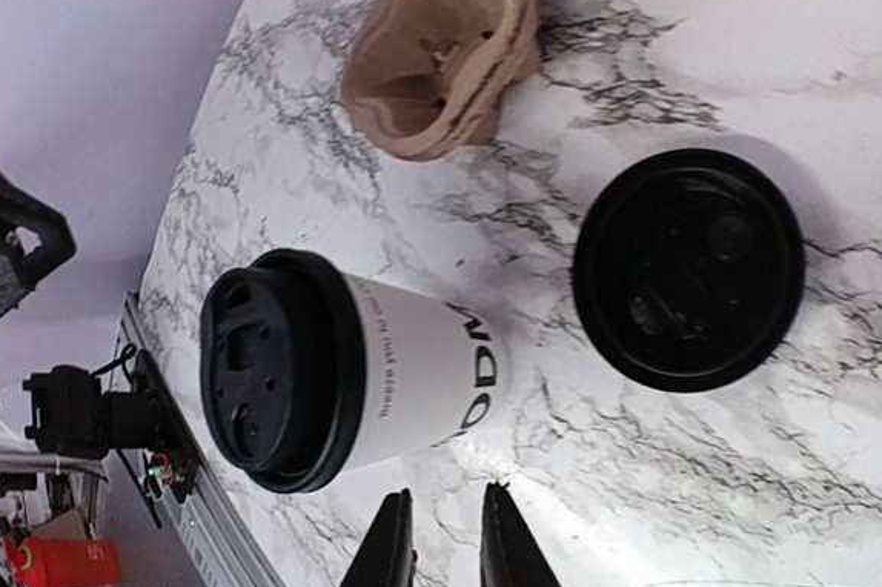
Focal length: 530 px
Query: How far left or right should I steer the arm to line up with the brown cup carrier seen at [447, 34]?
Result: 4mm right
Query: What lateral offset separates the black lid seen at [690, 254] from the gripper's fingertips?
Result: 97mm right
Query: Advance the TCP 100mm along its approach direction: would it remain short of the brown cup carrier seen at [447, 34]?
Result: Yes
Query: Please estimate how far the black lid seen at [690, 254] lies ahead of the gripper tips along its pointing axis.
Result: Approximately 109mm
